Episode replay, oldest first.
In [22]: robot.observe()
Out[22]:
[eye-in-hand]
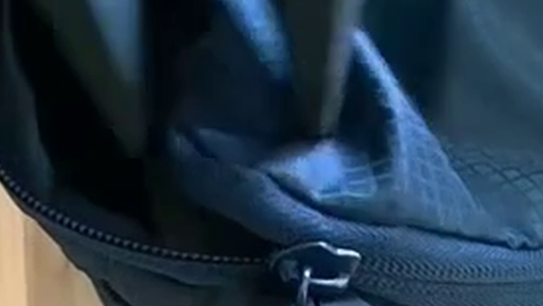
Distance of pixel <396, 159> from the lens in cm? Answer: 10.4 cm
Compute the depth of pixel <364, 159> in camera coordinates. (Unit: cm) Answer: 10.3 cm
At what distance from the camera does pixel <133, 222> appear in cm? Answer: 10.4 cm
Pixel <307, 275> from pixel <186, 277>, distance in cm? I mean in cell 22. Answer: 1.9 cm
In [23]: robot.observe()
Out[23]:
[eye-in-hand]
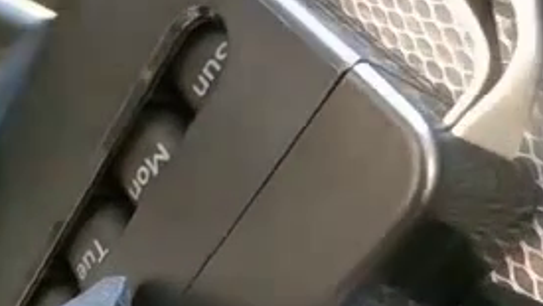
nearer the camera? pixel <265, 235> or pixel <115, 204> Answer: Pixel <265, 235>
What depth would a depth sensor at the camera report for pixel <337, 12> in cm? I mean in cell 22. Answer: 9.3 cm
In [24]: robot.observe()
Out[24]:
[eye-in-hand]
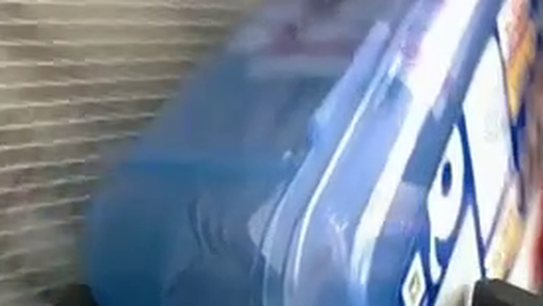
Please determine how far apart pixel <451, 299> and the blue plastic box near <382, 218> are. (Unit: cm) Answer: 2.7 cm
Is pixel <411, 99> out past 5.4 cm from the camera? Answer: Yep
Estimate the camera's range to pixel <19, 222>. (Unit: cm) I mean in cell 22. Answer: 21.0 cm
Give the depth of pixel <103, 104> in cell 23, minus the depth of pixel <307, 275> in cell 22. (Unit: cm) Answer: 3.6 cm
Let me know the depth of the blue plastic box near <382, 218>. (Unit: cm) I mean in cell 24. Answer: 9.3 cm
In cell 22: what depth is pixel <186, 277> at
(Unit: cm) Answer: 9.8 cm
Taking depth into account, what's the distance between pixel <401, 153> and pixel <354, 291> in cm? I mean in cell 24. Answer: 2.6 cm
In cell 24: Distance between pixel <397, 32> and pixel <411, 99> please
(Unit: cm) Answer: 1.5 cm
